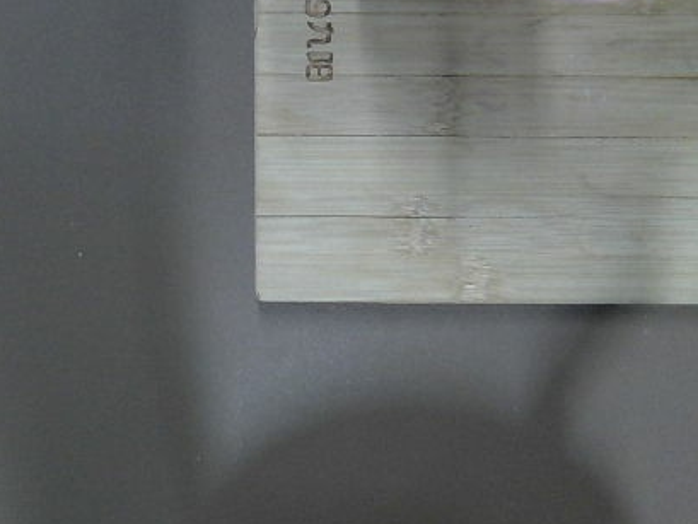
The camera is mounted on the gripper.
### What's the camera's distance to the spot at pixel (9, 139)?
29.7 centimeters

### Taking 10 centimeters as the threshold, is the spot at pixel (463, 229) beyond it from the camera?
yep

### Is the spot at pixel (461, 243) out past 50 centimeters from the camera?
nope

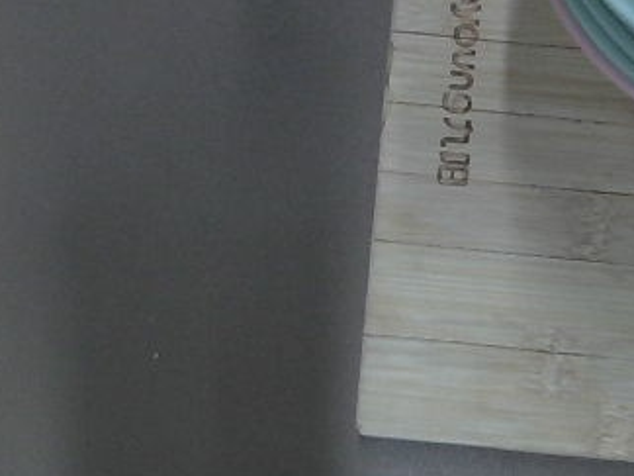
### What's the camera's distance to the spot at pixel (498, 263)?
28.6 centimeters

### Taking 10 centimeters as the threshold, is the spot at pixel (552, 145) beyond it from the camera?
yep

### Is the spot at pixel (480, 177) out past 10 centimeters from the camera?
yep

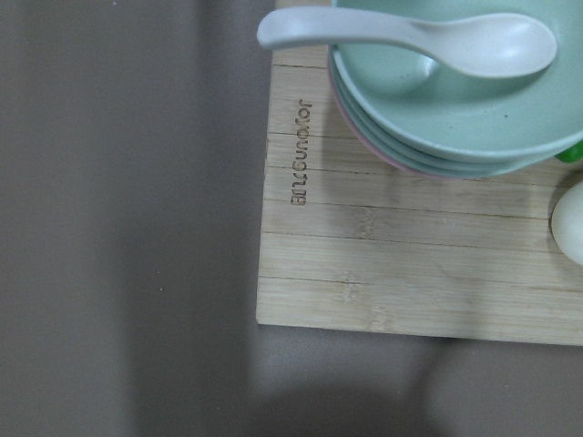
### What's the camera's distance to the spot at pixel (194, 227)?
29.9 centimeters

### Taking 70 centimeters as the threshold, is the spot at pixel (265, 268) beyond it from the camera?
nope

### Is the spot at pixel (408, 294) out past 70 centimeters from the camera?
nope

